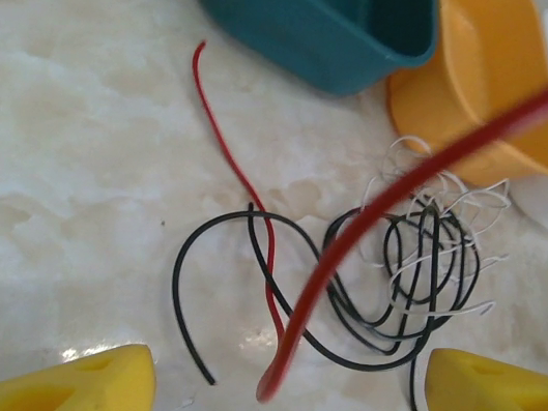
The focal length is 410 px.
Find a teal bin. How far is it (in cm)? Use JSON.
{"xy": [341, 26], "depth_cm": 21.8}
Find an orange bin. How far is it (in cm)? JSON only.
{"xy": [488, 64], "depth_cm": 43.4}
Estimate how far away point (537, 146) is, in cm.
36.3
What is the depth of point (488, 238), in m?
0.364
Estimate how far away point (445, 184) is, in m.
0.346
